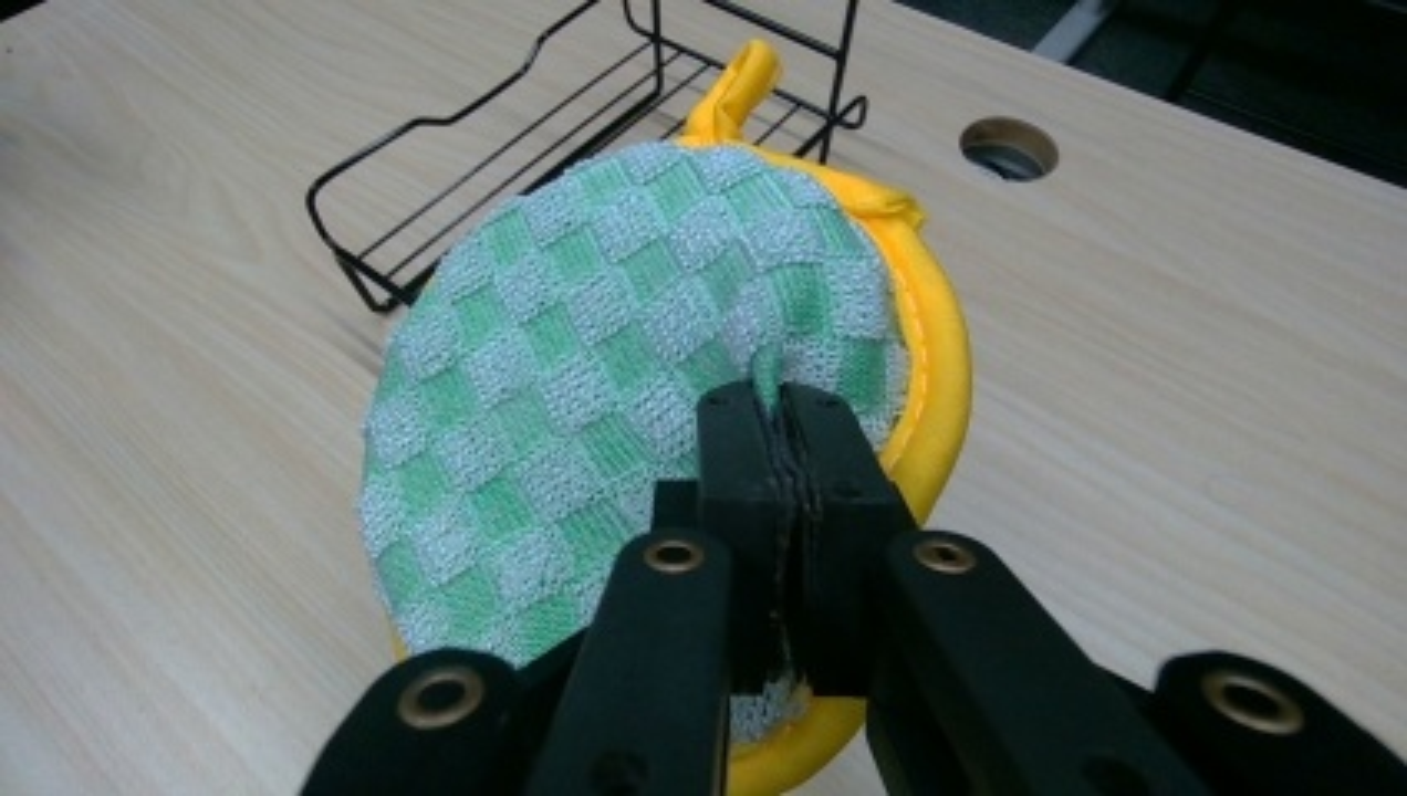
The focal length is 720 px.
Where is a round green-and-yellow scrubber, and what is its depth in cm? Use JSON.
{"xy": [711, 263], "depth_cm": 12.4}
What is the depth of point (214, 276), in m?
0.335
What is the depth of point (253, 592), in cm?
25.7
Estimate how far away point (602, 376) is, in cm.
12.6
